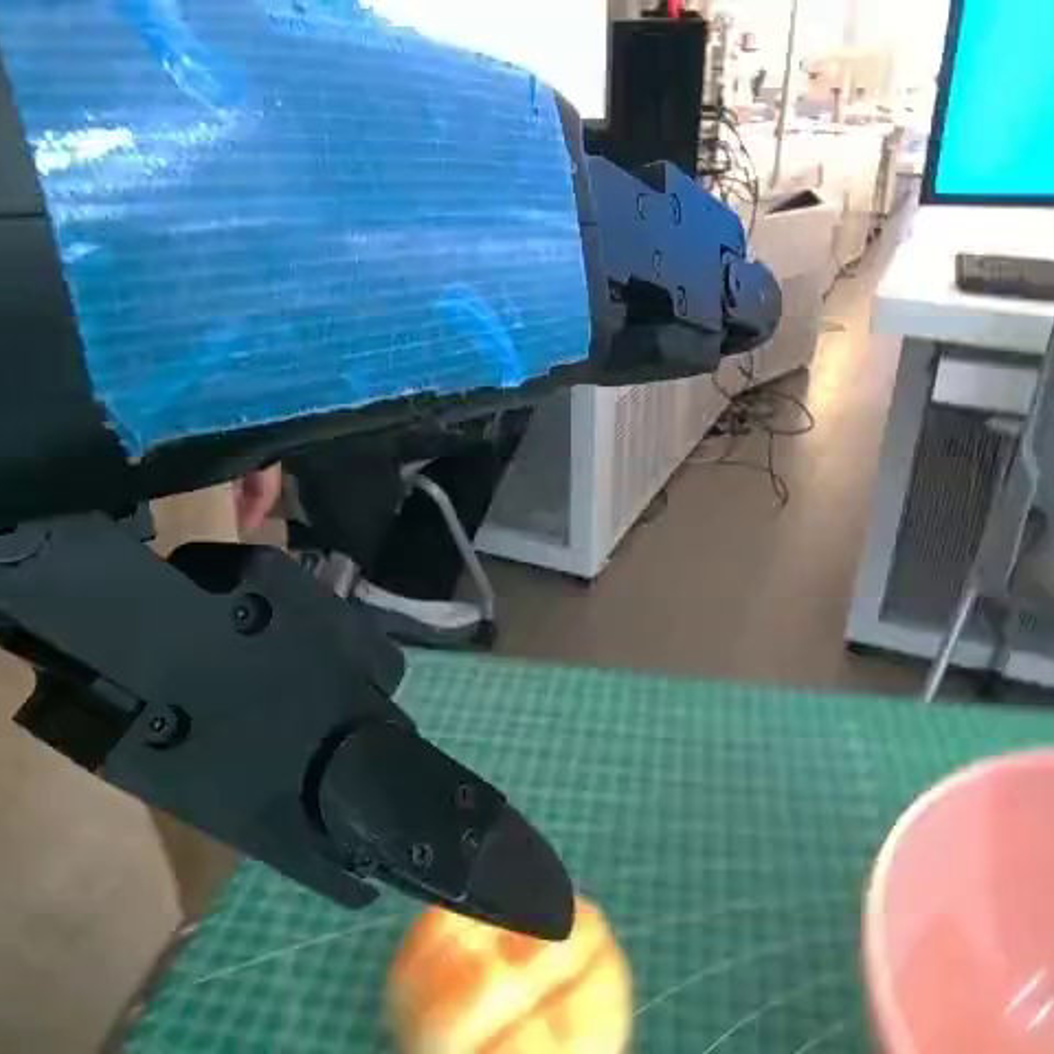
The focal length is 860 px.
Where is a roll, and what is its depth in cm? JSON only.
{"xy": [510, 987], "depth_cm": 25.5}
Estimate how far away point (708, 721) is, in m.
0.43
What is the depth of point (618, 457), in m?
1.91
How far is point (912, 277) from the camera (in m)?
1.20
